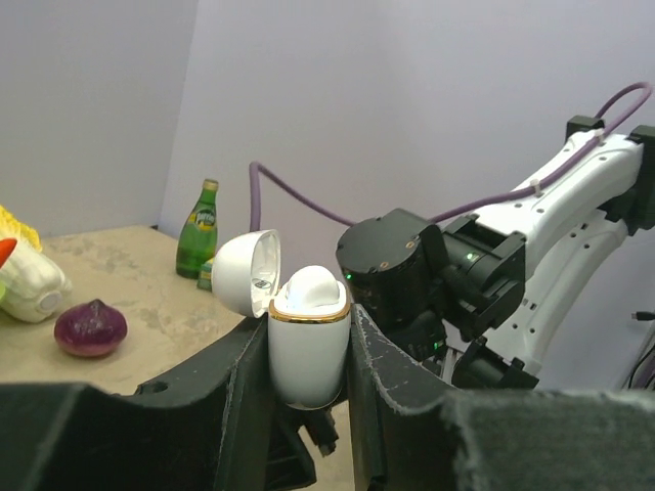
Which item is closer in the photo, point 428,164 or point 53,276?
point 53,276

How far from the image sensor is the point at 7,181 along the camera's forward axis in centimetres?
63.3

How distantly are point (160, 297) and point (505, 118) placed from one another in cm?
65.5

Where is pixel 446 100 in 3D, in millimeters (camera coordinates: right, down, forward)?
(201, -264, 709)

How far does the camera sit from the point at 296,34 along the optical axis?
78.6 centimetres

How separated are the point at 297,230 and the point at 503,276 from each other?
0.593 meters

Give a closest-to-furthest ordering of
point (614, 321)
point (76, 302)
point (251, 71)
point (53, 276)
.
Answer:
point (53, 276)
point (76, 302)
point (614, 321)
point (251, 71)

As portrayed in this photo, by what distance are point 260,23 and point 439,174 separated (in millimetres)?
480

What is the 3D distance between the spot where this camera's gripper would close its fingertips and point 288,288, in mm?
42

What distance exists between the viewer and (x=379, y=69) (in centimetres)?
74.1

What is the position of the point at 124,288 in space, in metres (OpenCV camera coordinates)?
(-0.340, 0.065, 0.642)

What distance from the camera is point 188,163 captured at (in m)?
0.930

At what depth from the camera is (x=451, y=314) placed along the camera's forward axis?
308 millimetres

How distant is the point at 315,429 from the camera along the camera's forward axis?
28.2 cm

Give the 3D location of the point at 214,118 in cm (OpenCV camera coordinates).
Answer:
(-26.7, -29.1, 88.6)

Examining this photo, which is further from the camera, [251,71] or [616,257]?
[251,71]

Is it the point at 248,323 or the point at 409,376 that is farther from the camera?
the point at 248,323

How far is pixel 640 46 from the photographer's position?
59.8 cm

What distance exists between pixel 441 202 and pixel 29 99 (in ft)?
2.307

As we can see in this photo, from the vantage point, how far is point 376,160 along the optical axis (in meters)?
0.773

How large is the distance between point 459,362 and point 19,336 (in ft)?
1.717

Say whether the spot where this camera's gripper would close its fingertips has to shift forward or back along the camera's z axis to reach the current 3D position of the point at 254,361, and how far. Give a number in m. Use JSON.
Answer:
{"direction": "back", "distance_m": 0.054}

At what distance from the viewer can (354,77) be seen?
760mm

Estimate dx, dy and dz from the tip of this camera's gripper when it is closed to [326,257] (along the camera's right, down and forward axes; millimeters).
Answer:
(-7, -7, 691)

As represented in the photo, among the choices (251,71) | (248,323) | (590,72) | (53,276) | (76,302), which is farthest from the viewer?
(251,71)

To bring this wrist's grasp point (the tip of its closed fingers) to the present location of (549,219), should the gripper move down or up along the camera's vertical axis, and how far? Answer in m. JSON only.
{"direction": "up", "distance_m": 0.049}

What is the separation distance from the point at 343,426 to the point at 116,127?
0.694m
